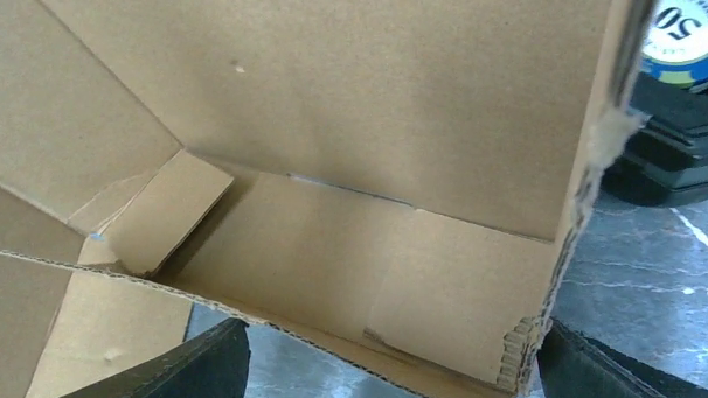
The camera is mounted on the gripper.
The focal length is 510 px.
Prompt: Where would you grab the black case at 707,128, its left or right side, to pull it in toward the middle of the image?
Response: left

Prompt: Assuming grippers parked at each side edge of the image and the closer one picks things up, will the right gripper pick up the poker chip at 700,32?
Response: yes

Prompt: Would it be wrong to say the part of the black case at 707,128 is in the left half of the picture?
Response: yes

